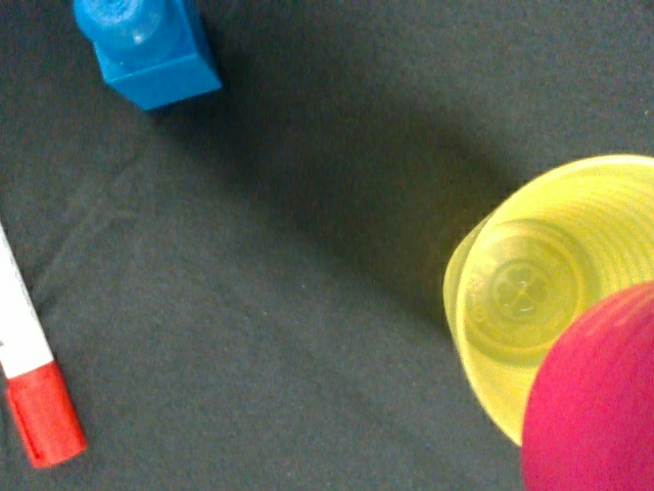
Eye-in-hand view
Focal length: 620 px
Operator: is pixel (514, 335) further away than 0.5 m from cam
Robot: no
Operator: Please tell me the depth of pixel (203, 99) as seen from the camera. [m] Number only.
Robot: 0.233
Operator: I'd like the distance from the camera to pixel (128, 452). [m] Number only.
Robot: 0.234
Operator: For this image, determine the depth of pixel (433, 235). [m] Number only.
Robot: 0.230
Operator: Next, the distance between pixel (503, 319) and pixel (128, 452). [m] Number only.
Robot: 0.147
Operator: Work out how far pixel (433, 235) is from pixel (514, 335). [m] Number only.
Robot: 0.046
